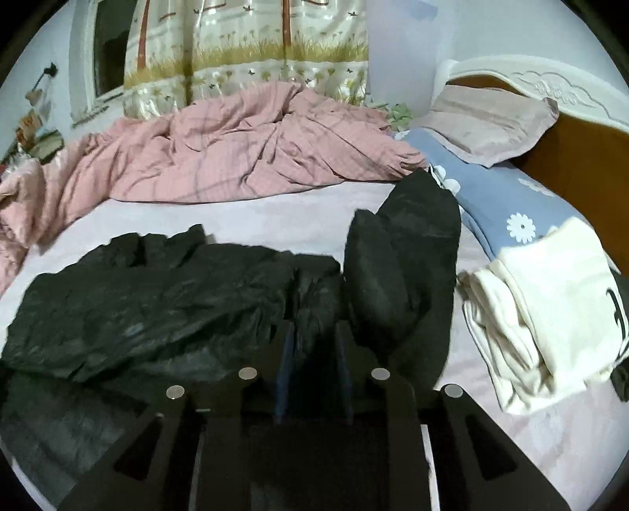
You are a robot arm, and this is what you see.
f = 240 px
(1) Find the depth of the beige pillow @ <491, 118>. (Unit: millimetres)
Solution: 485 millimeters
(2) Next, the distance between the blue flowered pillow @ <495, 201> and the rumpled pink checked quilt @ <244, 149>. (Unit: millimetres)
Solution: 522 millimeters
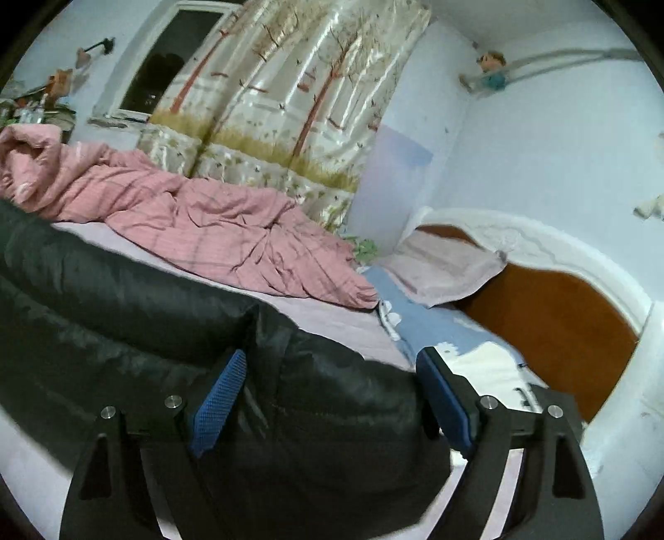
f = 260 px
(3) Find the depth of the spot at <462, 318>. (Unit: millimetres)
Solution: 774 millimeters
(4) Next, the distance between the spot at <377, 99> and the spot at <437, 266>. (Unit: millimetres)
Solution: 989 millimeters
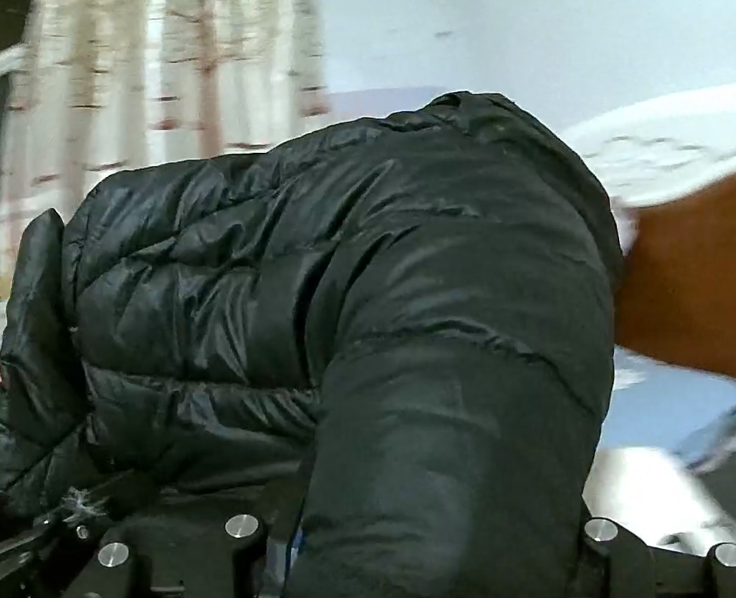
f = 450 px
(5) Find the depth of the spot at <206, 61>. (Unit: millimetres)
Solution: 1203 millimeters
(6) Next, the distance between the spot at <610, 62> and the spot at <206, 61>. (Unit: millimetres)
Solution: 1134 millimeters
